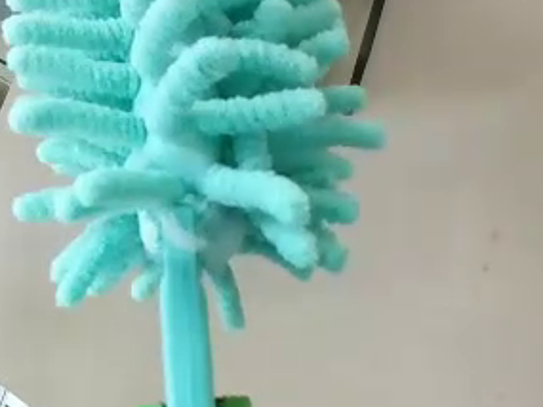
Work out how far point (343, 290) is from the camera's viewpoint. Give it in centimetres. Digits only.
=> 59.5
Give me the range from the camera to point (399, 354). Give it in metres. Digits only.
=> 0.524
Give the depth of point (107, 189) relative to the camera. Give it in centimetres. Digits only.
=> 11.7
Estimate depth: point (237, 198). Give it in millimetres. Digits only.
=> 123
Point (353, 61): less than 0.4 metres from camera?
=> No.
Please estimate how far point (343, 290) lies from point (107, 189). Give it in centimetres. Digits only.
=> 49.3
